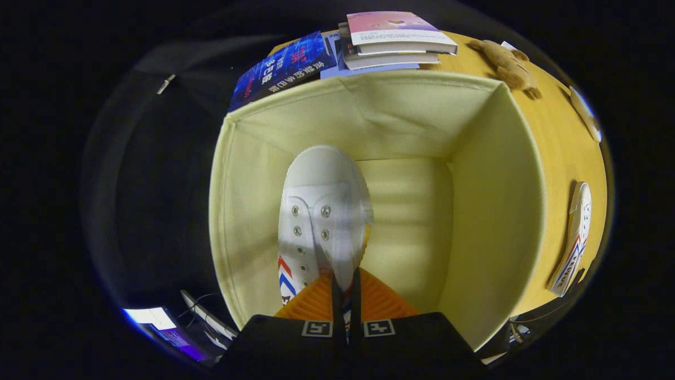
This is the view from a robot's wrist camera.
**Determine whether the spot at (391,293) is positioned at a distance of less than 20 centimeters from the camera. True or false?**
true

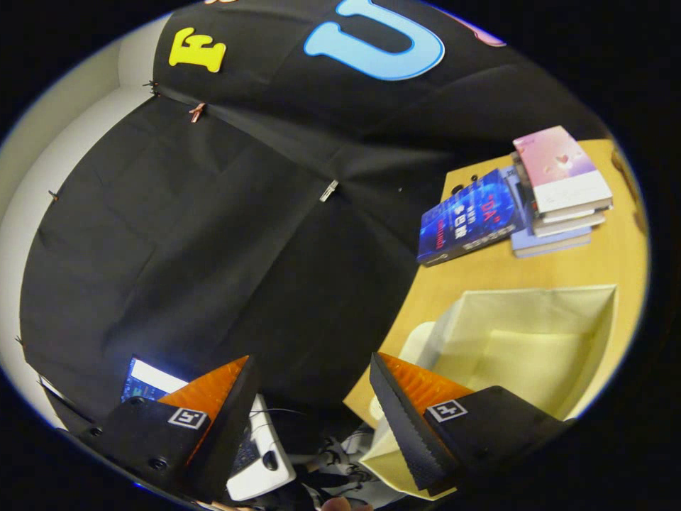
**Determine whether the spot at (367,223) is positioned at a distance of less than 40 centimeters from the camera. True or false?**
false

